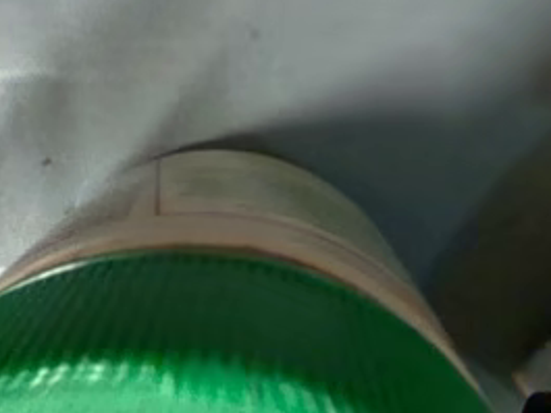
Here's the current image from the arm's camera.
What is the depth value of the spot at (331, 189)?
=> 12.1 centimeters
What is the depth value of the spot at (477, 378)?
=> 13.3 centimeters
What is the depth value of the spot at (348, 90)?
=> 12.1 centimeters
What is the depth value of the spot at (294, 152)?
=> 12.3 centimeters
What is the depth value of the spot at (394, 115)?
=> 12.2 centimeters
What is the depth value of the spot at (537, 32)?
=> 11.9 centimeters
